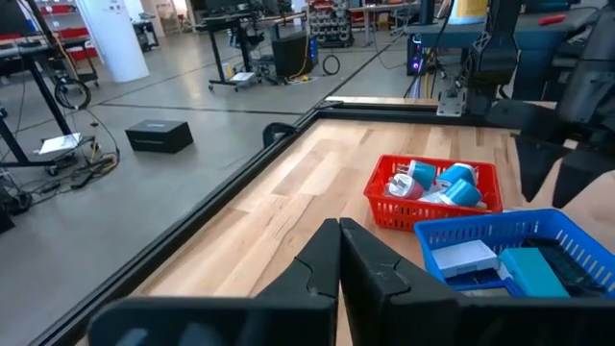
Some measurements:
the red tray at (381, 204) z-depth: 38.6 cm
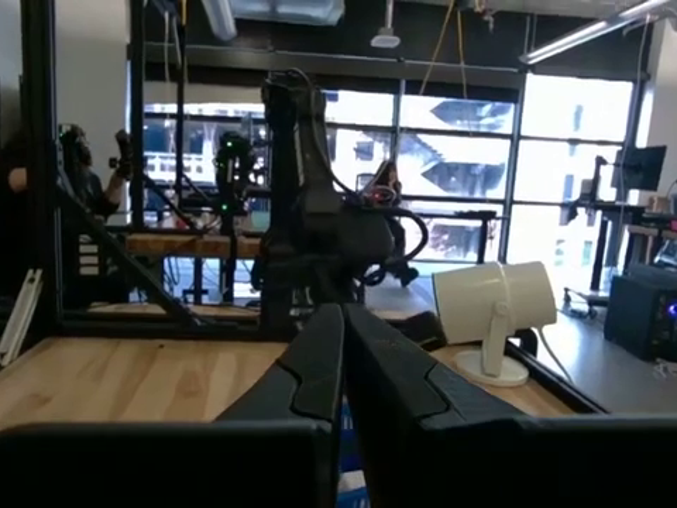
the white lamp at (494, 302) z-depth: 63.0 cm
